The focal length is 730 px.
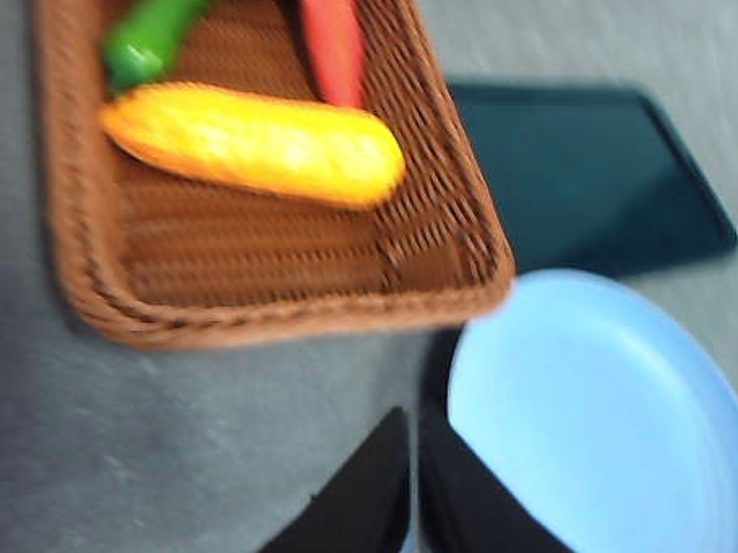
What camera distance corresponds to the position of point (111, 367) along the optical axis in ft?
1.043

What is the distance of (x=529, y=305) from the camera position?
0.406 m

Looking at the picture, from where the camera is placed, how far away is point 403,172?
1.287ft

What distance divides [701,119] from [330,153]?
0.414 m

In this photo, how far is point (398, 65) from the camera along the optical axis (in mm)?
411

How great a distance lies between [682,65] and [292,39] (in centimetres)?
39.2

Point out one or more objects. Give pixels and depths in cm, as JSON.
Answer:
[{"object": "green vegetable", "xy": [167, 13], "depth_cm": 37.1}, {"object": "orange-yellow corn", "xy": [257, 141], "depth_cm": 33.6}, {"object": "brown wicker basket", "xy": [273, 320], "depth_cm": 28.3}]

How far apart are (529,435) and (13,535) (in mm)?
234

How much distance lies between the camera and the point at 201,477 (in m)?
0.311

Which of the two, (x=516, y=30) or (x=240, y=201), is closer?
(x=240, y=201)

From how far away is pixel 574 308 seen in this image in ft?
1.382

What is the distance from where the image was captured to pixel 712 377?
1.394 feet

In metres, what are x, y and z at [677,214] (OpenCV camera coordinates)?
(0.225, -0.045, 0.526)

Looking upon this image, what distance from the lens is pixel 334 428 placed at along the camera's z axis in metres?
0.344

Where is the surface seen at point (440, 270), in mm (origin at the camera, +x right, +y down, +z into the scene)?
(36, -3, 365)

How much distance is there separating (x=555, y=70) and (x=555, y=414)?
0.291 metres

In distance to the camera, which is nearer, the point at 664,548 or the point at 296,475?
the point at 296,475
